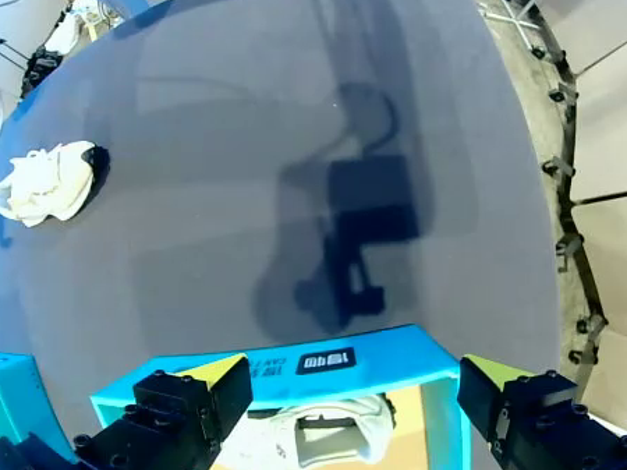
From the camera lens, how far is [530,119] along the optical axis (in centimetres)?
107.1

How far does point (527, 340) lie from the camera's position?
31.5cm

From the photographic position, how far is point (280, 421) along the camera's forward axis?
234 millimetres

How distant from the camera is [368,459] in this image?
21.5cm

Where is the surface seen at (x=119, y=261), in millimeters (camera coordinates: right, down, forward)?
(-289, 34, 365)

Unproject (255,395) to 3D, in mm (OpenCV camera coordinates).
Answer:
(-52, 130, 214)

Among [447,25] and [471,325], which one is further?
[447,25]

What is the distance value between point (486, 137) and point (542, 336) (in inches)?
11.89

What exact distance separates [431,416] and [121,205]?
50.3 cm

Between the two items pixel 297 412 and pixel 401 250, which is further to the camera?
pixel 401 250

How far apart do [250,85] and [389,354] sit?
37.2 cm

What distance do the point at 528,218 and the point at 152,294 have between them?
20.80 inches

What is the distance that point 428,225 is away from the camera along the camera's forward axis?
336mm

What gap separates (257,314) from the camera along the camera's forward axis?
345mm

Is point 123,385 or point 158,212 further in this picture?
point 158,212

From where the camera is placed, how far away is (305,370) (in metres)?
0.252

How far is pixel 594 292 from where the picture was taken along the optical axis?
3.166 ft

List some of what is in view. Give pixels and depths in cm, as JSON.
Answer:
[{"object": "table", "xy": [192, 214], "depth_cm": 35.9}]
